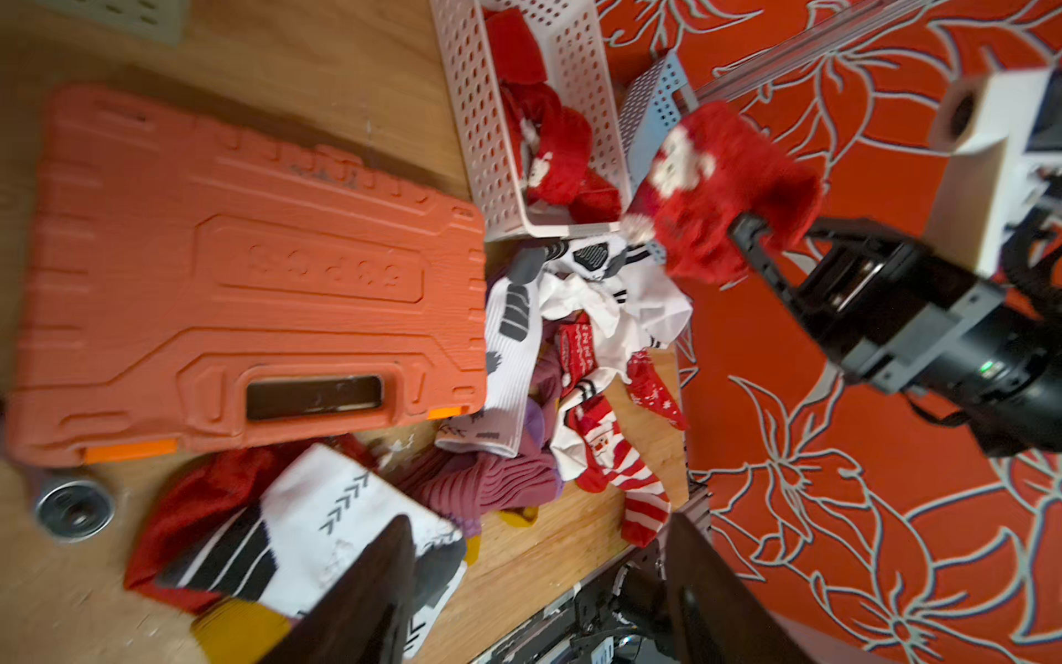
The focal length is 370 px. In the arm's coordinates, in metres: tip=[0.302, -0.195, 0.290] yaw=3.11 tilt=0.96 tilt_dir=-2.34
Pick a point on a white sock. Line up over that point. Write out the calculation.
White sock: at (488, 430)
Where the gripper would land: (306, 444)
Gap right in the image ≈ 0.156 m
Gap up in the image ≈ -0.001 m
Image right, in the arm's axes = (cos(yaw), sin(yaw)) = (cos(3.11), sin(3.11)) = (-1.000, 0.032)
Image up, in the arm's axes = (-sin(yaw), cos(yaw)) = (-0.032, -1.000)
Move = gap right * image right + gap up * image up = 0.156 * (-1.000, 0.032) + (-0.001) * (-0.032, -1.000) = (-0.156, 0.006) m
New position = tip + move = (0.302, -0.195) + (-0.156, 0.006) = (0.146, -0.189) m
Length of the move = sqrt((-0.156)^2 + 0.006^2) = 0.156 m
Lined up before moving (within 0.02 m)? 0.156 >= 0.02, so no
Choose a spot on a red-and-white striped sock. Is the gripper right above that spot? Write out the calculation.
Red-and-white striped sock: at (617, 466)
Where the gripper would land: (306, 444)
Gap right in the image ≈ 0.366 m
Gap up in the image ≈ -0.057 m
Image right, in the arm's axes = (cos(yaw), sin(yaw)) = (cos(3.11), sin(3.11)) = (-1.000, 0.032)
Image up, in the arm's axes = (-sin(yaw), cos(yaw)) = (-0.032, -1.000)
Move = gap right * image right + gap up * image up = 0.366 * (-1.000, 0.032) + (-0.057) * (-0.032, -1.000) = (-0.364, 0.069) m
New position = tip + move = (0.302, -0.195) + (-0.364, 0.069) = (-0.062, -0.126) m
Length of the move = sqrt((-0.364)^2 + 0.069^2) = 0.370 m
Lined up (within 0.02 m)? 0.370 >= 0.02, so no
